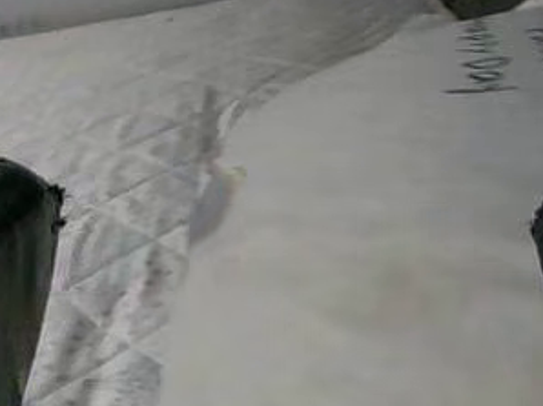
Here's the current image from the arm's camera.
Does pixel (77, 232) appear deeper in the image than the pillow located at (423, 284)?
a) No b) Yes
b
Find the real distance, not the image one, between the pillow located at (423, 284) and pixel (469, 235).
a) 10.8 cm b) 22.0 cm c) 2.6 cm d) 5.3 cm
c
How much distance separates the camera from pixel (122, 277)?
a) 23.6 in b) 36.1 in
a
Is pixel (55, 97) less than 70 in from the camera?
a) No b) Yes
b
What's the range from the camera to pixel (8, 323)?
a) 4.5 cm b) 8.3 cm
b
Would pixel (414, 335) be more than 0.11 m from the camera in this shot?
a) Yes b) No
a
